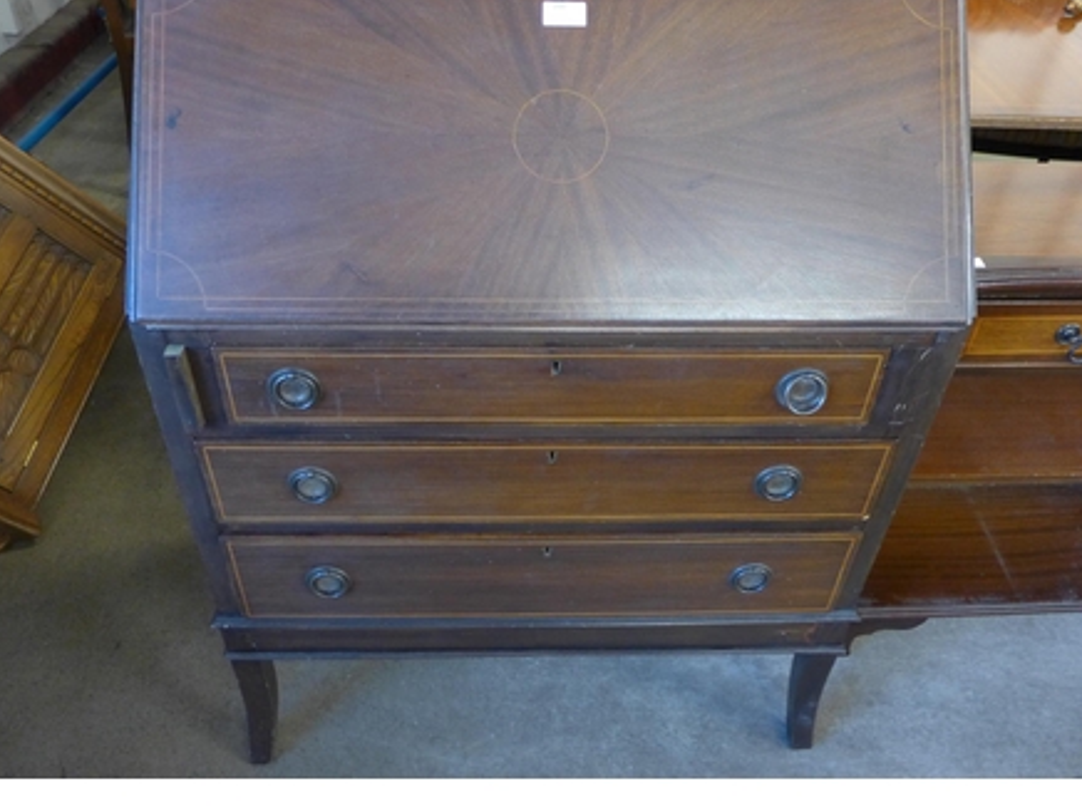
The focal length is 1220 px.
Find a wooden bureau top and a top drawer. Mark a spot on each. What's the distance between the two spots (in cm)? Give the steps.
Wooden bureau top: pixel (547, 110), depth ≈ 111.8 cm
Top drawer: pixel (549, 385), depth ≈ 116.0 cm
Difference in the image plane ≈ 25.5 cm
Depth difference = 116.0 - 111.8 = 4.2 cm
Straight-line distance = √(difference in the image plane² + depth difference²) = √(25.5² + 4.2²) = 25.8 cm
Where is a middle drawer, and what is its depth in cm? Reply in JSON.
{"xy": [542, 482], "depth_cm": 124.3}
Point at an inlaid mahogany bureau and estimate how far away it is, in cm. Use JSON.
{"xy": [544, 259], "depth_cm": 111.4}
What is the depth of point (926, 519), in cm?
162.8
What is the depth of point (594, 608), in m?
1.370
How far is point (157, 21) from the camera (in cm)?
109.4
